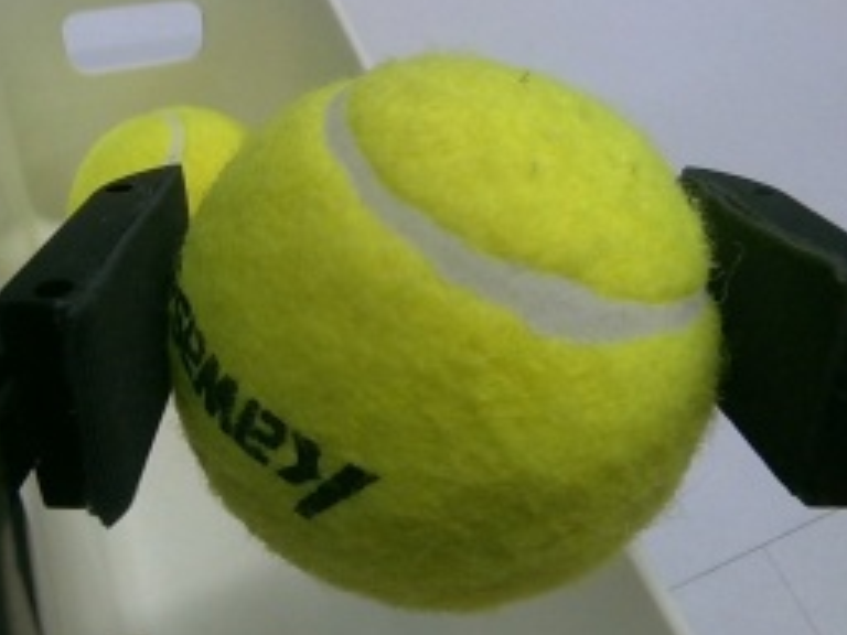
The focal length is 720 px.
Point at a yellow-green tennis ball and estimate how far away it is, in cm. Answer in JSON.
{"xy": [445, 322], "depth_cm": 6.8}
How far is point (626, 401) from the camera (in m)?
0.072
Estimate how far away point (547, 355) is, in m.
0.069
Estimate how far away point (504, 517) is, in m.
0.071
